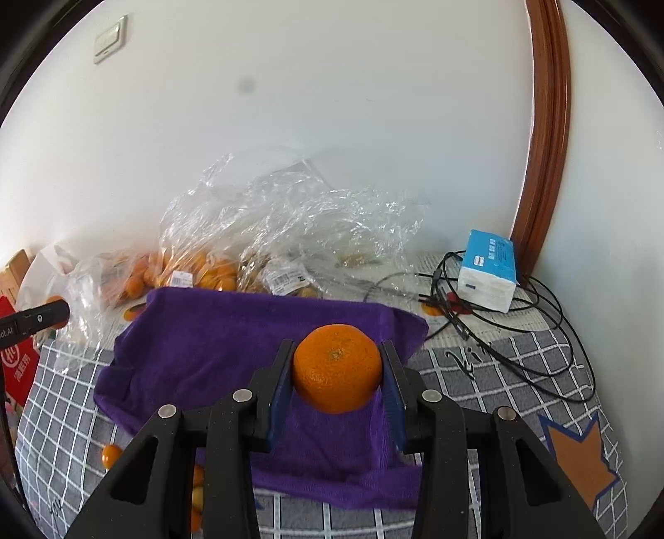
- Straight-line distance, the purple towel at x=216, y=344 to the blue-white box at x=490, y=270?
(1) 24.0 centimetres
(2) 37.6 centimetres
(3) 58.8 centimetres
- 2
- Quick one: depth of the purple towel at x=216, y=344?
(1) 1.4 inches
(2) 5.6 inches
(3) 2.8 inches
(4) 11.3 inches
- 4
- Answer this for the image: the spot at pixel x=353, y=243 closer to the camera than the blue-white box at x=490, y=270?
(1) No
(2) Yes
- 1
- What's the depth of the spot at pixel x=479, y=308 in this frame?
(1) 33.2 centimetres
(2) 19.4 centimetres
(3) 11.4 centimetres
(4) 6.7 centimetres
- 1
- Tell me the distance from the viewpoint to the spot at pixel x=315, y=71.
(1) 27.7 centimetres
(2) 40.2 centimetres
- 1
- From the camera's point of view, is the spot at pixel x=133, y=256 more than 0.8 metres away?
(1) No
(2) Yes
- 1
